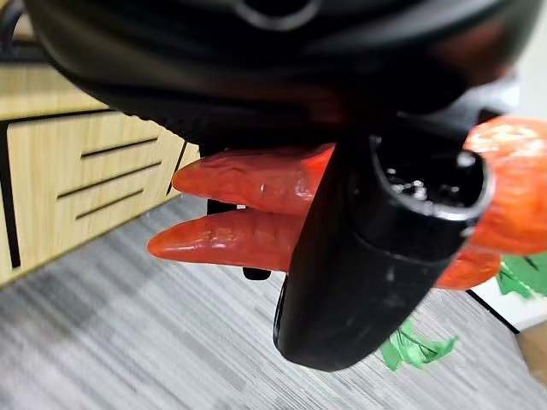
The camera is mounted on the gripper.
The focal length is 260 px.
greater camera distance (pixel (497, 170), pixel (254, 237)): pixel (254, 237)
greater camera distance (pixel (131, 289), pixel (174, 126)): pixel (131, 289)
greater camera distance (pixel (331, 342), pixel (109, 289)): pixel (109, 289)
measured distance pixel (254, 237) to pixel (331, 342) (meters): 0.04
pixel (307, 376) z distance from camera (meters): 0.87
pixel (131, 289) → pixel (109, 289) length (meters): 0.05
